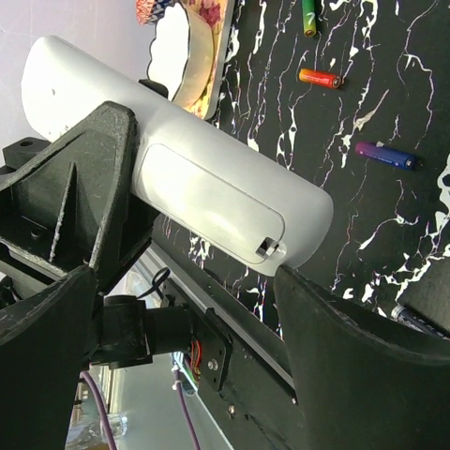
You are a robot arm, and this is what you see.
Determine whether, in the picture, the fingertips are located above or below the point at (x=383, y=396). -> Above
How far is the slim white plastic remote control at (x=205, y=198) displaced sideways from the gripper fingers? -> Right 8 millimeters
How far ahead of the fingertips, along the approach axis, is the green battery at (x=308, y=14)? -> 271 millimeters
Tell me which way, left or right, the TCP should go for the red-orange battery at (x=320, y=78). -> Right
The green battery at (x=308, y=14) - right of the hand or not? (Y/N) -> Y
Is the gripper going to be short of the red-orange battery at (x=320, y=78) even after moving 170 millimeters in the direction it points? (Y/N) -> Y
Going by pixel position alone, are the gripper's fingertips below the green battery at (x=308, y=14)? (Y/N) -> Y
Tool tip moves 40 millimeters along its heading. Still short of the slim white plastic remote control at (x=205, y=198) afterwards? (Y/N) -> N
